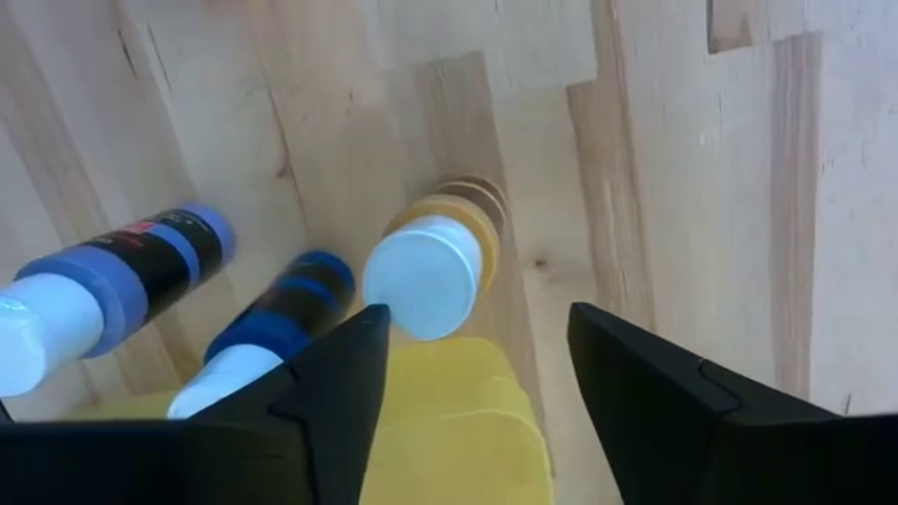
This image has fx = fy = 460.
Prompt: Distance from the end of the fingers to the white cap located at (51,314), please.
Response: 4.5 in.

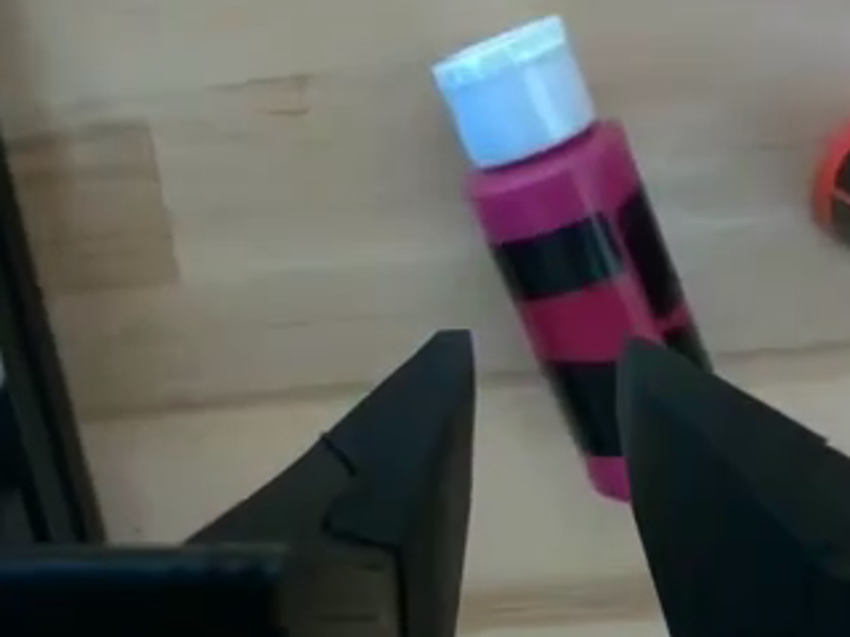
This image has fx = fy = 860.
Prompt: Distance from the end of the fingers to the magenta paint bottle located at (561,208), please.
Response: 2.3 in.

